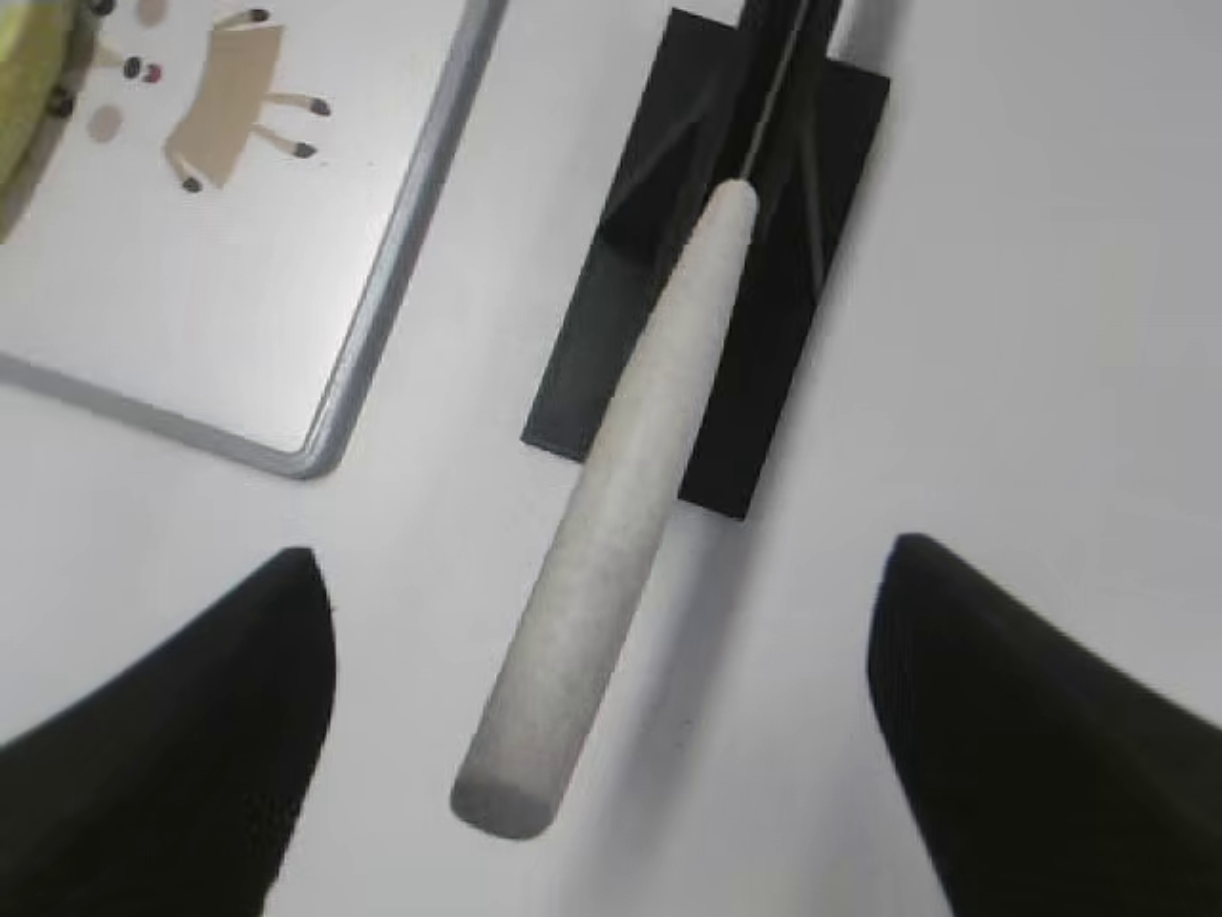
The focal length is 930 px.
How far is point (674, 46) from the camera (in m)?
0.318
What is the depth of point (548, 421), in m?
0.308
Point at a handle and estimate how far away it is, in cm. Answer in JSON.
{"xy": [579, 612], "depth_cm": 16.2}
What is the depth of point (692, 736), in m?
0.302
